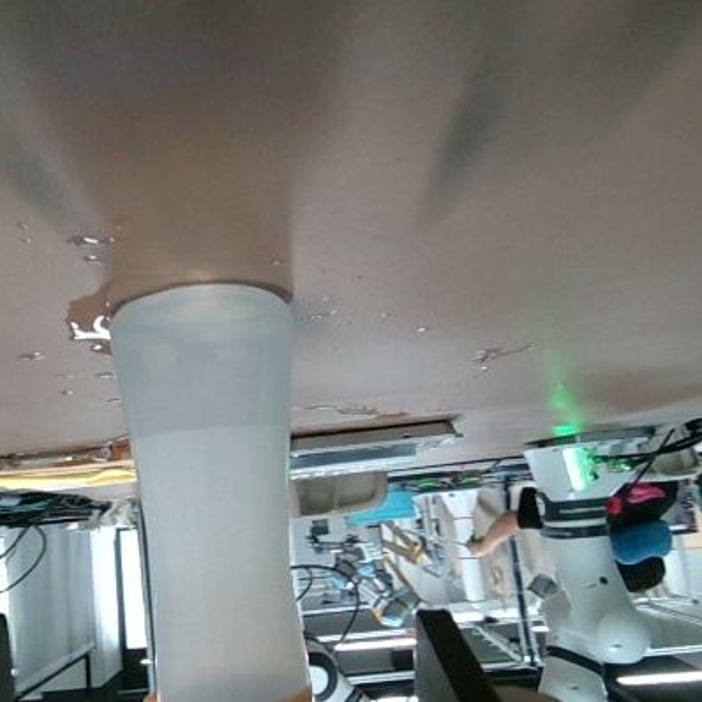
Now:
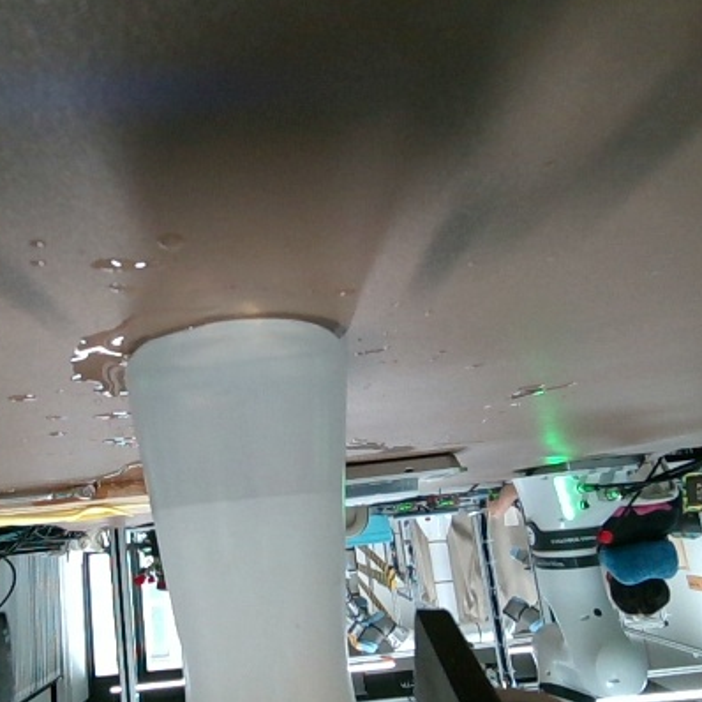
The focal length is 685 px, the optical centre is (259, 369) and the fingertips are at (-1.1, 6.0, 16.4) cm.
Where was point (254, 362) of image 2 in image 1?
[207, 320]
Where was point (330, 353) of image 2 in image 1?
[277, 318]
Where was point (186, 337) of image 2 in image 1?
[151, 303]
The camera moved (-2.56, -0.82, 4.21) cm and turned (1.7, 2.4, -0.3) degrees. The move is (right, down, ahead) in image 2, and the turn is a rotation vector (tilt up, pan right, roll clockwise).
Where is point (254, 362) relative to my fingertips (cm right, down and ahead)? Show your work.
Match in image 1: (207, 320)
Lens distortion: small
With the camera's turn undone = (207, 320) rotated by (-1.7, -2.4, 0.3) degrees = (178, 340)
Parallax in x = 178 - 254 = -76 px
Pixels from centre = 178 - 259 = -81 px
Depth = (focal length * move right - pixels from centre * move ahead) / parallax = (685 * (-2.56) - (-81) * 4.21) / (-76) = (-1753.6 - (-341.01)) / (-76) = -1412.59 / (-76) = 18.6 cm
Right of the camera = (x - centre x) * depth / focal length = (254 - 259) * 18.6 / 685 = -0.1 cm
Down from the camera = (y - centre y) * depth / focal length = (362 - 369) * 18.6 / 685 = -0.2 cm
From the fingertips = (right, down, depth) - fingertips = (-0.1, -0.2, 18.6) - (-1.1, 6.0, 16.4) = (1.0, -6.2, 2.2) cm
Would the fingertips close on that exact spot? no
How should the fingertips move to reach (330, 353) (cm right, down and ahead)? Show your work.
Match in image 1: (277, 318)
Lens distortion: small
With the camera's turn undone = (277, 318) rotated by (-1.7, -2.4, 0.3) degrees = (249, 338)
Parallax in x = 249 - 330 = -81 px
Pixels from centre = 249 - 259 = -10 px
Depth = (focal length * move right - pixels from centre * move ahead) / parallax = (685 * (-2.56) - (-10) * 4.21) / (-81) = (-1753.6 - (-42.1)) / (-81) = -1711.5 / (-81) = 21.1 cm
Right of the camera = (x - centre x) * depth / focal length = (330 - 259) * 21.1 / 685 = 2.2 cm
Down from the camera = (y - centre y) * depth / focal length = (353 - 369) * 21.1 / 685 = -0.5 cm
From the fingertips = (right, down, depth) - fingertips = (2.2, -0.5, 21.1) - (-1.1, 6.0, 16.4) = (3.3, -6.5, 4.7) cm
Would the fingertips close on that exact spot? no
